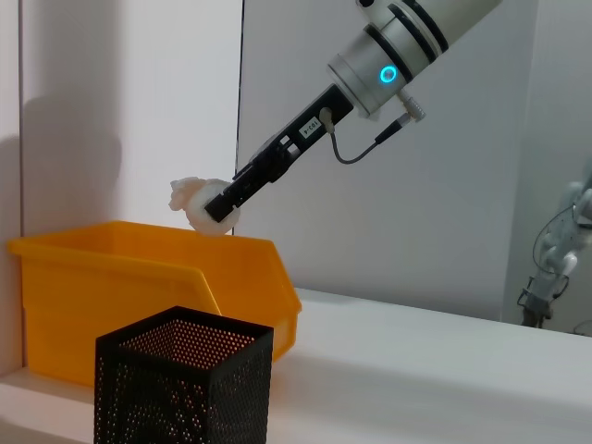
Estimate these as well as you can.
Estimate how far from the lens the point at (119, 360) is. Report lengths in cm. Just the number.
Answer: 29.0
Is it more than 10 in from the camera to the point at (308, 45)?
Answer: yes
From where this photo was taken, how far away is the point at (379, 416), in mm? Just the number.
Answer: 462
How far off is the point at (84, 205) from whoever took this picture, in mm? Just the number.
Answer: 565
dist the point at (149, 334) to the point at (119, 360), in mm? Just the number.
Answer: 46
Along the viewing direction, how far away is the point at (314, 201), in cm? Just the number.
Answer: 83.7
